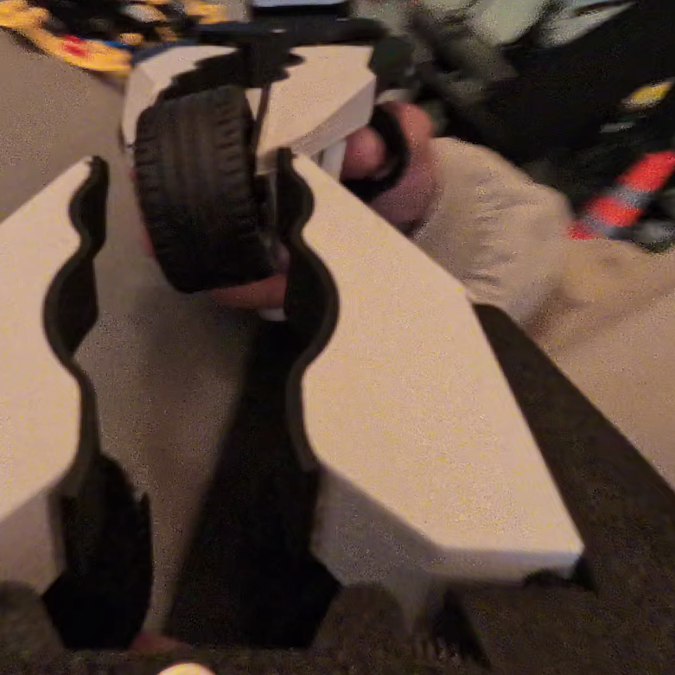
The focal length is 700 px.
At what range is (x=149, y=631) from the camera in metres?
0.207

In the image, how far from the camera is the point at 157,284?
30.3cm

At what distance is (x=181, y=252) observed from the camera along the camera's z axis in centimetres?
13.5

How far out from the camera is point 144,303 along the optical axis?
289 millimetres

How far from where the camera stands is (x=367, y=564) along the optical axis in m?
0.076

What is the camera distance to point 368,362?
0.089 meters

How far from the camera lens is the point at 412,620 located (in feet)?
0.244

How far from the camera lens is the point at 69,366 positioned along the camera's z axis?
81 mm

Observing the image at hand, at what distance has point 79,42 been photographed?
38.4cm
